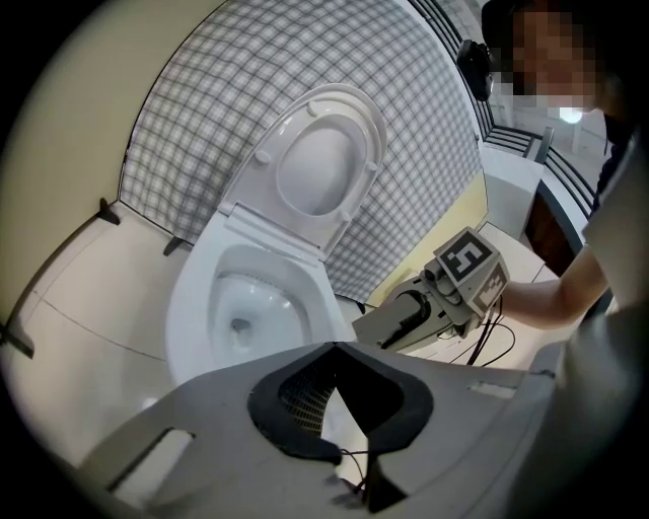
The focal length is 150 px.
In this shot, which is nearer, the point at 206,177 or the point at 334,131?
the point at 334,131

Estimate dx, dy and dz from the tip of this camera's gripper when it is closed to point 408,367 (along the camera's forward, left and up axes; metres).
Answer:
(-0.051, -0.031, 0.003)

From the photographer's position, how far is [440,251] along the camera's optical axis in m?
0.180

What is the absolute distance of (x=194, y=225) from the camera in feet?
1.945

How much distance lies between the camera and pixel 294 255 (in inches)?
17.39

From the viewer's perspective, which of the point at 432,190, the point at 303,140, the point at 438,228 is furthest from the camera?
the point at 438,228

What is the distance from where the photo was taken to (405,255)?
1.206m

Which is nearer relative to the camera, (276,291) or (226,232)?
(226,232)

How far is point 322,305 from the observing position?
1.234 ft

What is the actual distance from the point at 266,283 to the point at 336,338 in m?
0.277

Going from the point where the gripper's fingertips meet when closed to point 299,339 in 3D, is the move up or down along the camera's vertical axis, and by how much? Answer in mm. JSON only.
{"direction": "down", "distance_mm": 177}

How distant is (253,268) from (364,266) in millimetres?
862

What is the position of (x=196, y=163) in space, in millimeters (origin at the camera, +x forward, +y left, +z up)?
(457, 540, 404)

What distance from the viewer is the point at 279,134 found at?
30.9 centimetres

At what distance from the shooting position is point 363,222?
0.874m

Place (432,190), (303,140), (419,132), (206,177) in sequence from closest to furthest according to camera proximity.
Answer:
1. (303,140)
2. (206,177)
3. (419,132)
4. (432,190)

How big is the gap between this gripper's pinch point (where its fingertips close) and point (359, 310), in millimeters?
1376

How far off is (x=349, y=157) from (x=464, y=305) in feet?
1.696

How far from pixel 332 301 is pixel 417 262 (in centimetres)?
124.2

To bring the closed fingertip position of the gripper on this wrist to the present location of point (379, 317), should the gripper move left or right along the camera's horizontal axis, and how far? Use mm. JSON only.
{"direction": "right", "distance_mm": 66}

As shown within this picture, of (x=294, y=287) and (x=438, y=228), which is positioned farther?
(x=438, y=228)

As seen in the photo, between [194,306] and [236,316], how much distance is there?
320 millimetres

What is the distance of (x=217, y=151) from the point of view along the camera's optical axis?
0.465 metres

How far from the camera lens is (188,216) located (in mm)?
558

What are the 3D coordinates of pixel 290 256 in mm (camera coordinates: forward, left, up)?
(438, 105, 11)

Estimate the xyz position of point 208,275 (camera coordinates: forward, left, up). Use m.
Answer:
(0.212, 0.191, -0.023)

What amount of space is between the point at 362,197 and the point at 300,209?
211 mm
